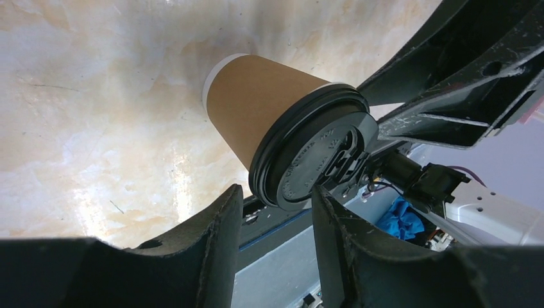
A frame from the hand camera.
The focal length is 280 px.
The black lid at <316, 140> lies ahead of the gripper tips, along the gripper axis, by 0.7 inches.
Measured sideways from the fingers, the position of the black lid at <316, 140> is 0.8 inches to the right.
